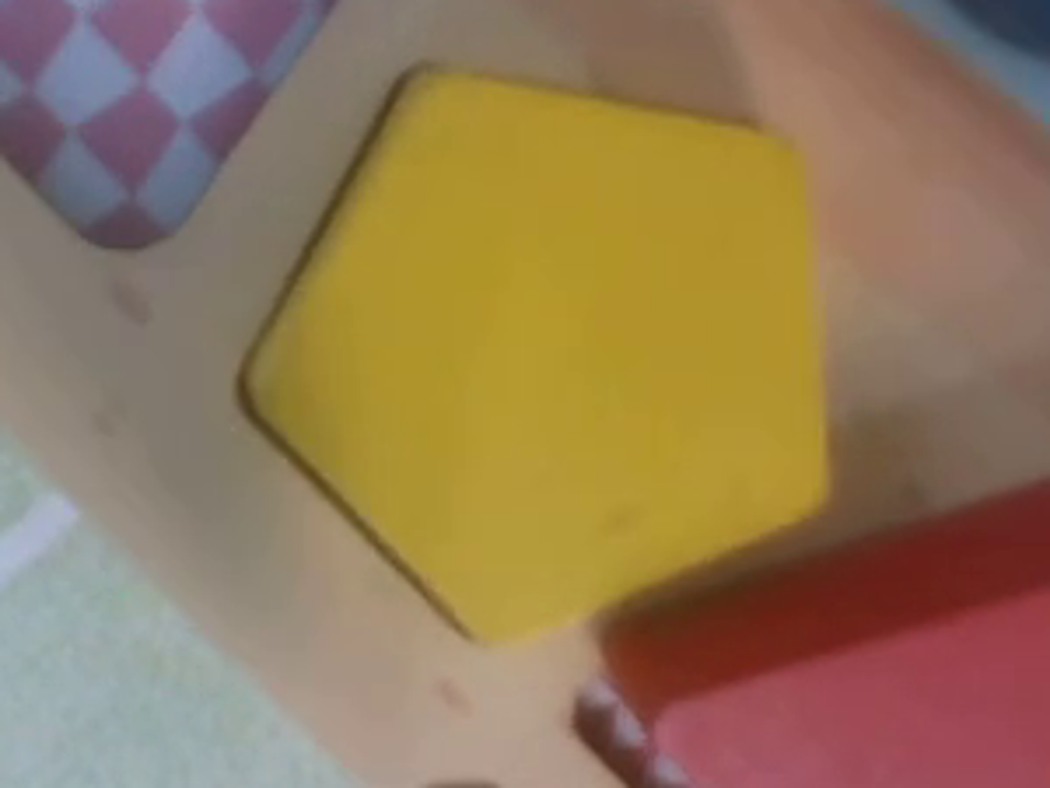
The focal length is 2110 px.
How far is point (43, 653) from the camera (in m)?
0.141
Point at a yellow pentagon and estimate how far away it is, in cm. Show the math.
Location: (558, 341)
Opposite edges: (275, 313), (823, 429)
Span in the image = √((823 - 275)² + (429 - 313)²) = 560 px
Actual span ≈ 3.6 cm
Distance = focal length × actual span / span in the image = 2110 × 3.6 / 560 = 13.6 cm
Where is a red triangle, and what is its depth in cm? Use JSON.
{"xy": [957, 698], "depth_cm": 13.7}
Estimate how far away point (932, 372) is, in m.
0.139
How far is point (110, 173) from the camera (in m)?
0.135
